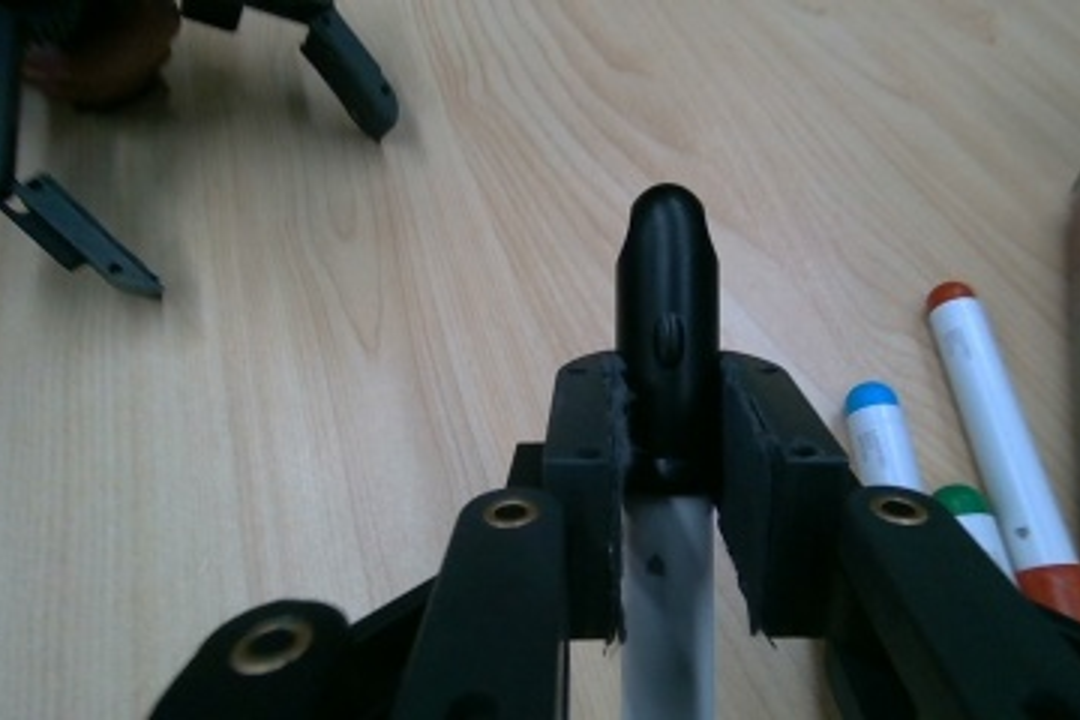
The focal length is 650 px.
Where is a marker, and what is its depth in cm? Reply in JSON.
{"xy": [1057, 583], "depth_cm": 15.2}
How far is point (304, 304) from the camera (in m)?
0.206
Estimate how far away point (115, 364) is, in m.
0.192
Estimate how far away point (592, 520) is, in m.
0.074
